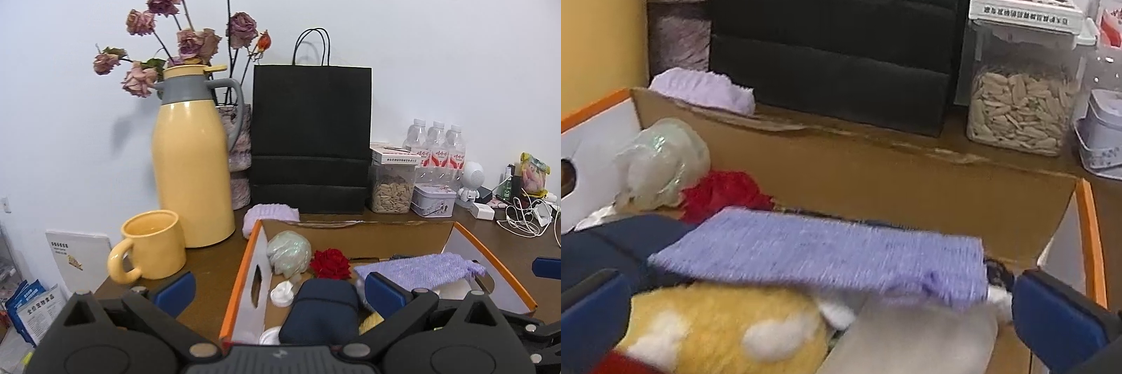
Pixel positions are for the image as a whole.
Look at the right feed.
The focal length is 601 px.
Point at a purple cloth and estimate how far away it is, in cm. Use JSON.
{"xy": [826, 254], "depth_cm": 25.8}
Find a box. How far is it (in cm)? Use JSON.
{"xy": [1087, 226], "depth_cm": 29.3}
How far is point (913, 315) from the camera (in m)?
0.260
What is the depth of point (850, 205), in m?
0.401
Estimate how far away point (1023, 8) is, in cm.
46.9
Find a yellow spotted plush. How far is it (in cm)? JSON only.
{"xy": [730, 339], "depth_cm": 22.9}
